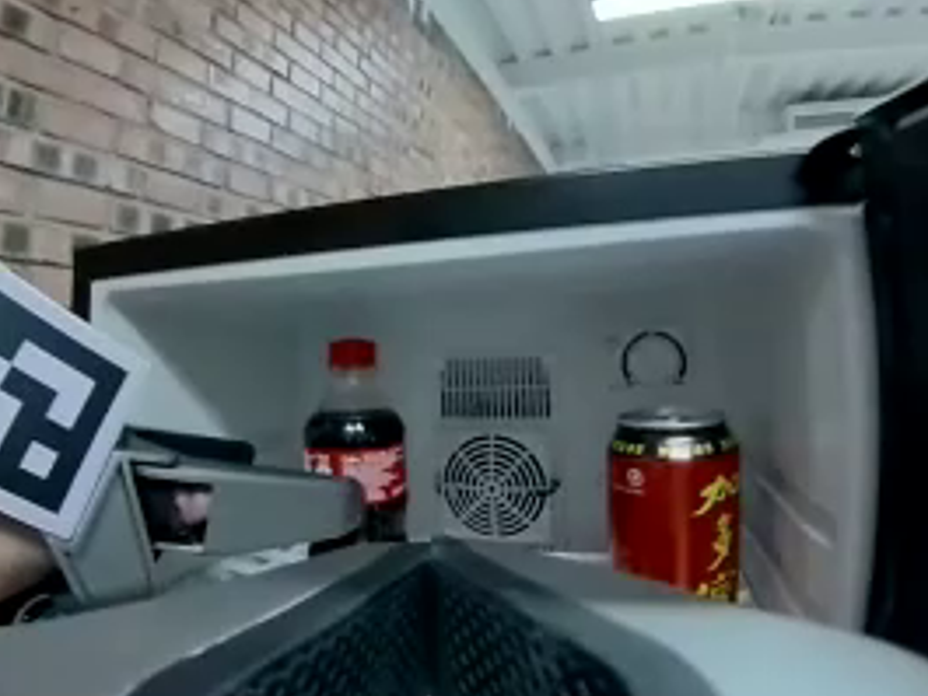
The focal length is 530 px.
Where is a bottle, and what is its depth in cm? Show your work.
Pixel: (358, 428)
Opposite edges: (306, 438), (404, 438)
Apparent size = 404 - 306 = 98 px
Actual size: about 5.6 cm
Distance from the camera = focal length * actual size / apparent size = 530 * 5.6 / 98 = 30.3 cm
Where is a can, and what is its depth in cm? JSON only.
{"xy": [674, 491], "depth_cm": 21.8}
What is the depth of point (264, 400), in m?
0.403
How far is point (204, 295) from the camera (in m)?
0.278
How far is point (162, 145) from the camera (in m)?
0.795
